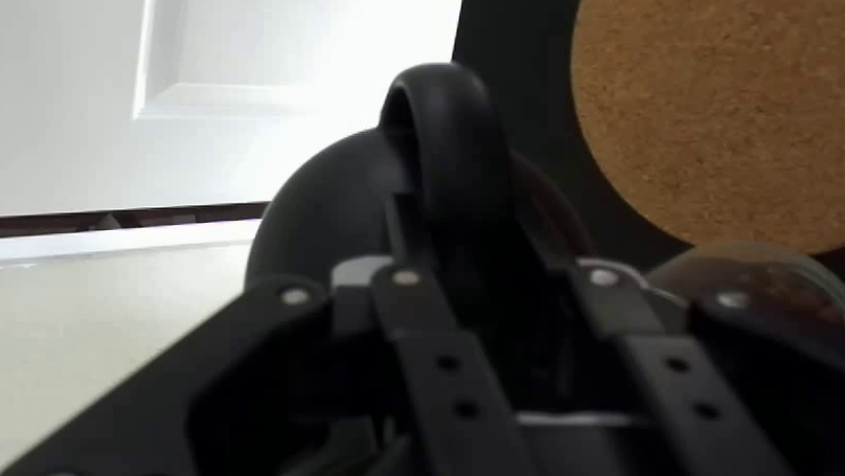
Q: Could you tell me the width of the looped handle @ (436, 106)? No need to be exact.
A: ~2 cm
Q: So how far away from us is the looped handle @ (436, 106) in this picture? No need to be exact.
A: ~17 cm
